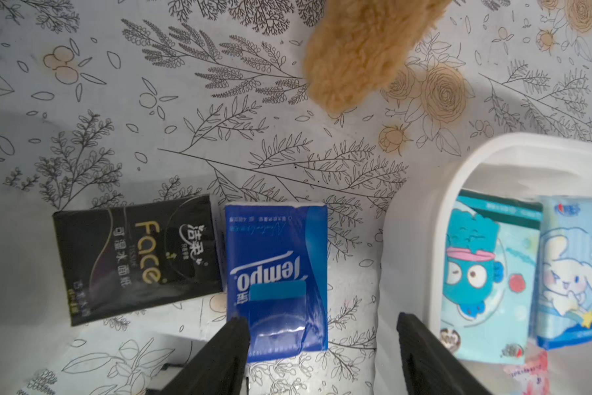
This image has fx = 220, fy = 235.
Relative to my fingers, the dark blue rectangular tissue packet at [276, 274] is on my left.
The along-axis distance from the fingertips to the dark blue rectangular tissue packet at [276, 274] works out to 2 centimeters.
